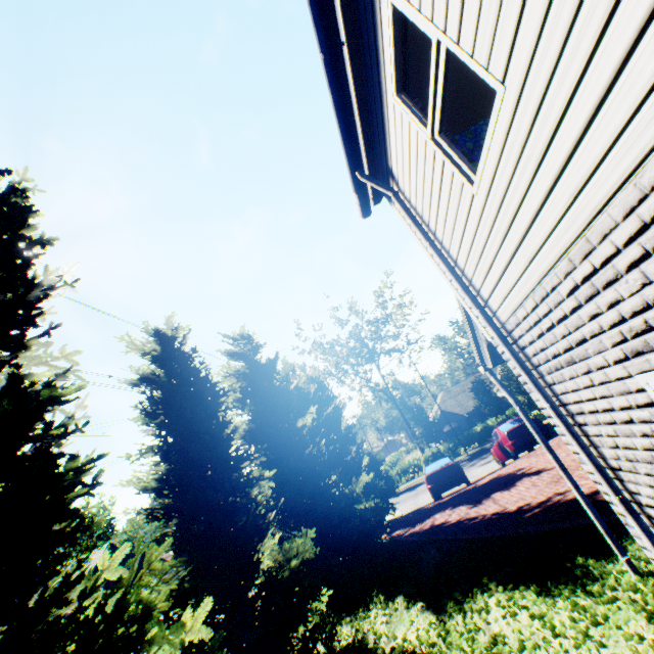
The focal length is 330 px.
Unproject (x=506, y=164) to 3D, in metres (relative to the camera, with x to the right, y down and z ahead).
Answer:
(1.35, -1.23, 2.46)

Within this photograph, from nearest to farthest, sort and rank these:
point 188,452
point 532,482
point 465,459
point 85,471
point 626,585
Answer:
point 85,471, point 626,585, point 188,452, point 532,482, point 465,459

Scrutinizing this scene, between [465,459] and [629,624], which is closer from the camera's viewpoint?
[629,624]

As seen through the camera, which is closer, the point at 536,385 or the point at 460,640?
the point at 536,385

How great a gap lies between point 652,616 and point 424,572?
4.77 meters

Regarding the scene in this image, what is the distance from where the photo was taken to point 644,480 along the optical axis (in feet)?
9.50

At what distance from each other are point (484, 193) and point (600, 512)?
22.3ft

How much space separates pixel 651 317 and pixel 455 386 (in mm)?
54783

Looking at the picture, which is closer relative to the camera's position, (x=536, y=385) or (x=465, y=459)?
(x=536, y=385)

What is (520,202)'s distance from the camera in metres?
2.54

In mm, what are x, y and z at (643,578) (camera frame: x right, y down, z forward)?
(4126, 3286, 4266)

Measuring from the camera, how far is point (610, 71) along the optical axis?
150 cm

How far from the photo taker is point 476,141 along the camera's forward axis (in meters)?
5.41

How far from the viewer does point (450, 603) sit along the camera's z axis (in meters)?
6.25

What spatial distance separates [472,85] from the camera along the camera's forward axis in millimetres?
4789

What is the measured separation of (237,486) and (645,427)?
7.63 meters

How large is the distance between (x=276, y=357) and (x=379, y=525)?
385 inches

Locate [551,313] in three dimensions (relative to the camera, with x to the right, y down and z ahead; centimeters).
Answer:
(199, -12, 291)

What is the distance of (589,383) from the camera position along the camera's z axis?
2920 millimetres

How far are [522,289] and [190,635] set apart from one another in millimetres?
5279

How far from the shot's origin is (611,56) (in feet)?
4.82

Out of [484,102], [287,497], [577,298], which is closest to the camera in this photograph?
[577,298]

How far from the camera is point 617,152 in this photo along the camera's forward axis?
166 cm
